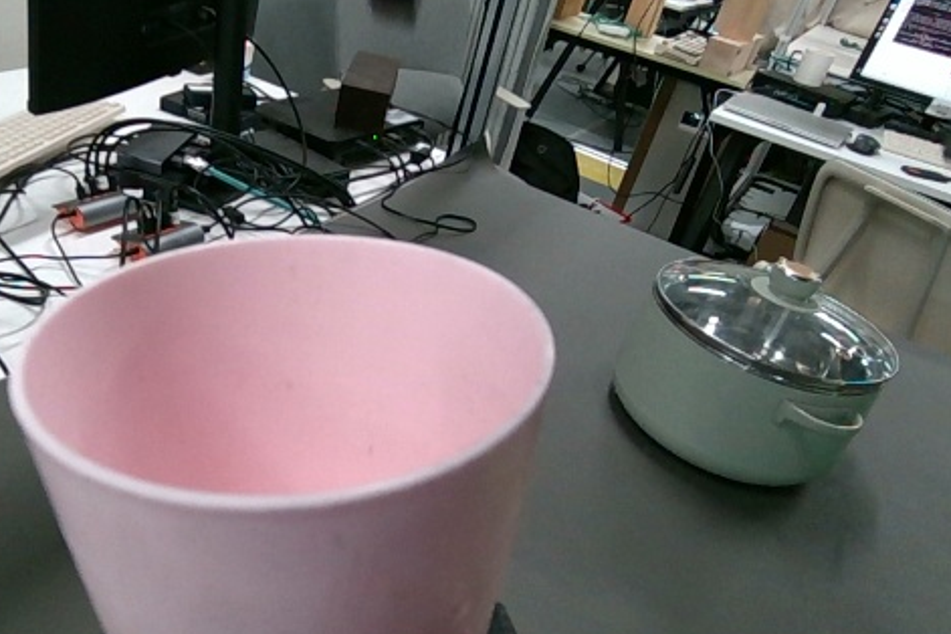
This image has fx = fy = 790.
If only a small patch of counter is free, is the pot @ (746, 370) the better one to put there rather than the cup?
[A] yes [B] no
[B] no
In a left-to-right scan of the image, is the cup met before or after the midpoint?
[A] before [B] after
[A] before
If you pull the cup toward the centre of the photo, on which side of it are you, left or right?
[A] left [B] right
[B] right
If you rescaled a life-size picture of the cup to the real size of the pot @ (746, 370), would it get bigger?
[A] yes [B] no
[A] yes
